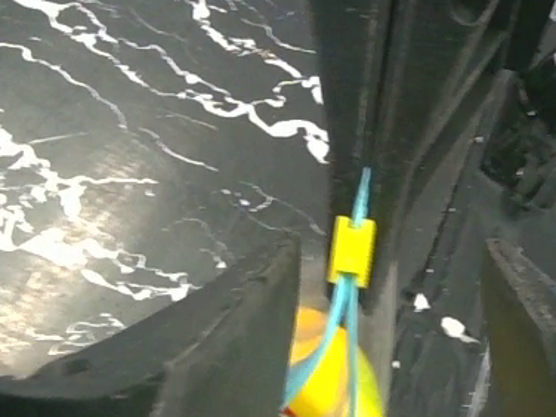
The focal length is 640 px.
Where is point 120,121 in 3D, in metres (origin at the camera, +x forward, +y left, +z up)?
(0.419, 0.095, 0.054)

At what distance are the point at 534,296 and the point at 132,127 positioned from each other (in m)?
0.35

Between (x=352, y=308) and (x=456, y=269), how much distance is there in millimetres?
326

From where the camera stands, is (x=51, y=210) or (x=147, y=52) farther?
(x=147, y=52)

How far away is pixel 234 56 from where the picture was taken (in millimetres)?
460

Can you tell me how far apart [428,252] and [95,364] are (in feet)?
1.29

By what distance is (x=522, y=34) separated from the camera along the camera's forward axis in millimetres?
160

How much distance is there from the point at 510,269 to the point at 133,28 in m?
0.38

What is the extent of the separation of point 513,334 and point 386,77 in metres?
0.06

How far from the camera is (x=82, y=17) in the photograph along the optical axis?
17.21 inches

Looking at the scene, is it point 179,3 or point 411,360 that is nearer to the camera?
point 411,360

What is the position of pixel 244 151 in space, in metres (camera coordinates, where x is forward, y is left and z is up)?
(0.437, 0.020, 0.038)

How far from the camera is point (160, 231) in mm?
402

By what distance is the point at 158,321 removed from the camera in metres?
0.10

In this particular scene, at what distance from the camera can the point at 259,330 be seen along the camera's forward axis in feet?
0.36

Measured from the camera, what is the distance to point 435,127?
0.13 meters

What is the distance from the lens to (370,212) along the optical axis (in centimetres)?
14.2

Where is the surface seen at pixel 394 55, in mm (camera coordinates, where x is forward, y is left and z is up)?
(127, -24, 31)

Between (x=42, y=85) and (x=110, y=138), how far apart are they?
0.05 meters

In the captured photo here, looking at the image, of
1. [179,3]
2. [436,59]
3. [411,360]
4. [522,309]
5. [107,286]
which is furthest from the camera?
[179,3]

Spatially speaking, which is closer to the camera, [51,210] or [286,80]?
[51,210]

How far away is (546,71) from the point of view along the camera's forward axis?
0.48m

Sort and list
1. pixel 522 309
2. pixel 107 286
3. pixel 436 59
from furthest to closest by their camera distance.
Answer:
pixel 107 286 → pixel 436 59 → pixel 522 309
